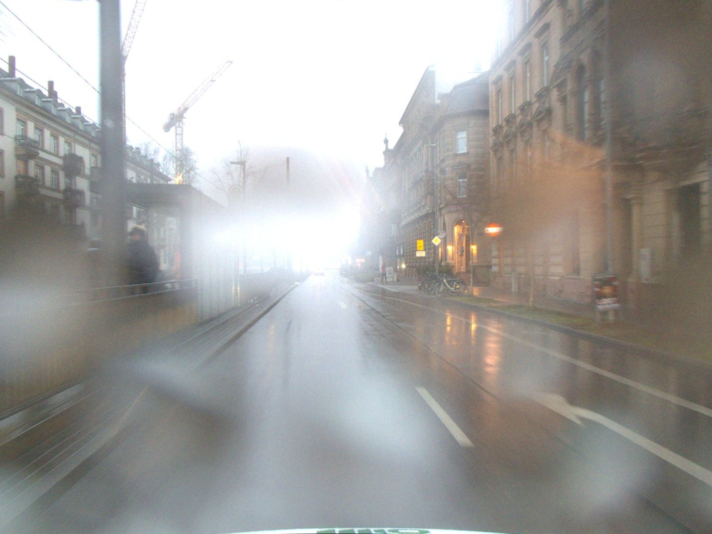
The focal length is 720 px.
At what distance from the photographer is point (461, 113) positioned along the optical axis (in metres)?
58.7

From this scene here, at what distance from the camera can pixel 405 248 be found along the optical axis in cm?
4628

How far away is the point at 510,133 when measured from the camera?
128 ft

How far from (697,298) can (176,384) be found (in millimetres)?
15971

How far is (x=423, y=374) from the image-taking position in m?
45.8

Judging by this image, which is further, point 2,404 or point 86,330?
point 86,330

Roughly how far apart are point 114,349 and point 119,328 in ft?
1.23

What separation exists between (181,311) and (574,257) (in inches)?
891

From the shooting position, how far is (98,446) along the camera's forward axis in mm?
5769

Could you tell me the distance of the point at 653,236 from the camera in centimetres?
2249

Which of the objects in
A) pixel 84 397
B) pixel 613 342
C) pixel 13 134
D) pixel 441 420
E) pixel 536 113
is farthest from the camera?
pixel 13 134

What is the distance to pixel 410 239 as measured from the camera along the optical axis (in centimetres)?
4612

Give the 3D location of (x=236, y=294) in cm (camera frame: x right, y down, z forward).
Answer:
(-348, 76, 2080)

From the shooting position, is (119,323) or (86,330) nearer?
(86,330)

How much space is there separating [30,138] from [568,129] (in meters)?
49.9

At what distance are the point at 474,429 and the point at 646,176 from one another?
723 inches

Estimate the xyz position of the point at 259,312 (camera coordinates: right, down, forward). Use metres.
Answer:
(-2.96, 1.32, 21.99)

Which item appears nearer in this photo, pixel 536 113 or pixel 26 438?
pixel 26 438

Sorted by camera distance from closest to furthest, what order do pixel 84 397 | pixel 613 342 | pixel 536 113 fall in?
pixel 84 397
pixel 613 342
pixel 536 113

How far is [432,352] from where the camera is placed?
44340 millimetres

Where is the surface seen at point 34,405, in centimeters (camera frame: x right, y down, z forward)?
(-258, 106, 569)

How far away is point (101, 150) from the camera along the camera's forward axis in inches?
364

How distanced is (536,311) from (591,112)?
6.87 metres
